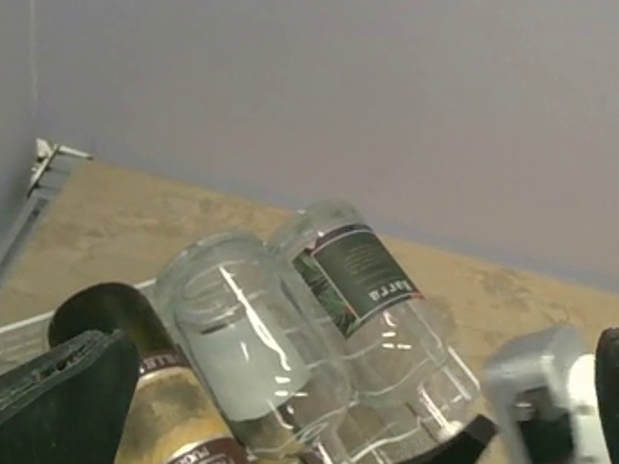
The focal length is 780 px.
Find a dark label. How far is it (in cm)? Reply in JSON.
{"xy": [349, 270], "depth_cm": 59.1}
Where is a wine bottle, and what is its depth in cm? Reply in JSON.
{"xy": [180, 455], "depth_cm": 46.8}
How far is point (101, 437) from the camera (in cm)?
13.2
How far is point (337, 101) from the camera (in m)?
0.810
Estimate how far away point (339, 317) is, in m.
0.576
